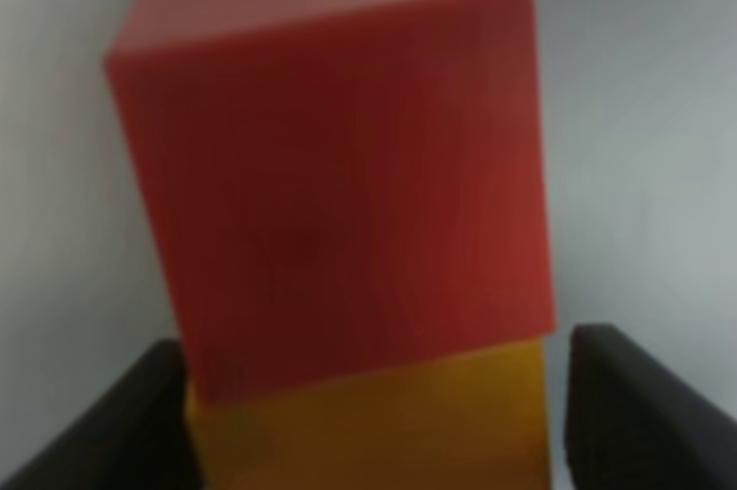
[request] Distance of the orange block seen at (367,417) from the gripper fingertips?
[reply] approximately 1.5 cm
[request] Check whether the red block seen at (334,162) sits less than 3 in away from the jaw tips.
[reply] yep
